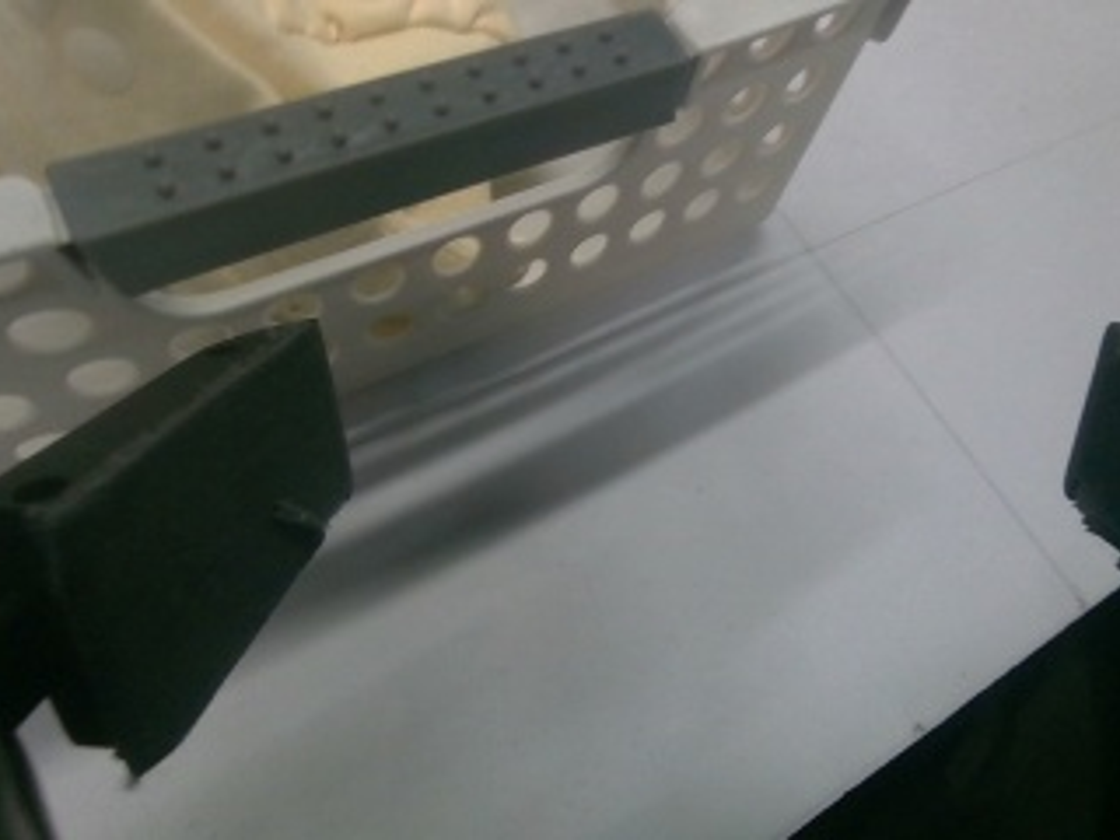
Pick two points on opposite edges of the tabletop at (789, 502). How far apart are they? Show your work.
True size ≈ 10.5 cm
Edge pixels: (654, 323), (946, 711)
Apparent size = √((946 − 654)² + (711 − 323)²) = 486 px
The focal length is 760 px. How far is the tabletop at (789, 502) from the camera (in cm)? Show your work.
Distance from the camera = focal length × true size / apparent size = 760 × 10.5 / 486 = 16.4 cm
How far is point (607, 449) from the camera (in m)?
0.17
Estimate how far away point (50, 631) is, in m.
0.05
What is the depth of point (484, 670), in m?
0.14
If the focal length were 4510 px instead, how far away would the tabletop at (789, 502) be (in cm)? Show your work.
Distance from the camera = focal length × true size / apparent size = 4510 × 10.5 / 486 = 97.4 cm
